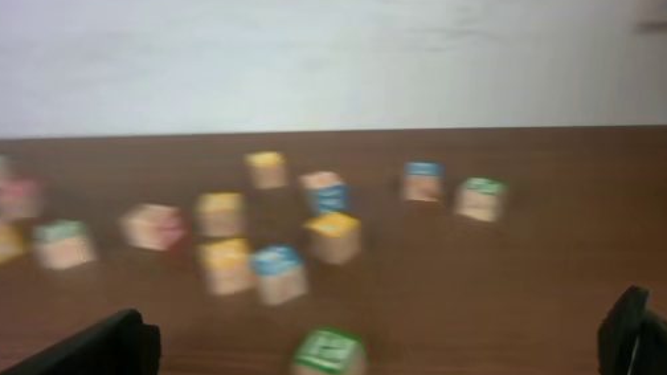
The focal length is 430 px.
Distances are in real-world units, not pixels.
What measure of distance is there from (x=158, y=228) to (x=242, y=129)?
276 mm

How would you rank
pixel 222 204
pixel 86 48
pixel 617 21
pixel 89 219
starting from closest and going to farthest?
1. pixel 222 204
2. pixel 89 219
3. pixel 617 21
4. pixel 86 48

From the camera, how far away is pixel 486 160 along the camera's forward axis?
51.9cm

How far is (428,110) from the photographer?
0.602 meters

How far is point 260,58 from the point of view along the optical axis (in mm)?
586

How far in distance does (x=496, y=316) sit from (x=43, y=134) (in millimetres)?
698

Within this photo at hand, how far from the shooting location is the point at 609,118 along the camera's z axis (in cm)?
58.1

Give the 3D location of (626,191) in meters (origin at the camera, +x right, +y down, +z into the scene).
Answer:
(0.314, 0.004, 0.439)

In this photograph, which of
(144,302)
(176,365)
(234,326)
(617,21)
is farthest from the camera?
(617,21)

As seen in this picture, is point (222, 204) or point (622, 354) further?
point (222, 204)

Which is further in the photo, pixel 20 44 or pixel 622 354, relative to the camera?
pixel 20 44

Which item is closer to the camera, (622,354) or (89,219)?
(622,354)

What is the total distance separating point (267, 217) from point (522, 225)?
0.251 meters

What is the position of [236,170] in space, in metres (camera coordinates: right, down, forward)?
(-0.120, -0.022, 0.542)

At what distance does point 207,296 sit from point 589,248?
1.084ft

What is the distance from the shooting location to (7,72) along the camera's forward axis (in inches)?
24.82

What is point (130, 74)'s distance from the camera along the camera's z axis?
2.019 feet

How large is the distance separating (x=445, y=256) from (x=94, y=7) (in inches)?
21.41

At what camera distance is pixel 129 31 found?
584 mm

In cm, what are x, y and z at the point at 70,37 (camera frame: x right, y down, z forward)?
(-35.6, -20.4, 59.6)

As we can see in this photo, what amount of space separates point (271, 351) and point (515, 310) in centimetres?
18.0

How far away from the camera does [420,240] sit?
0.394m

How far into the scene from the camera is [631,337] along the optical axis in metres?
0.080
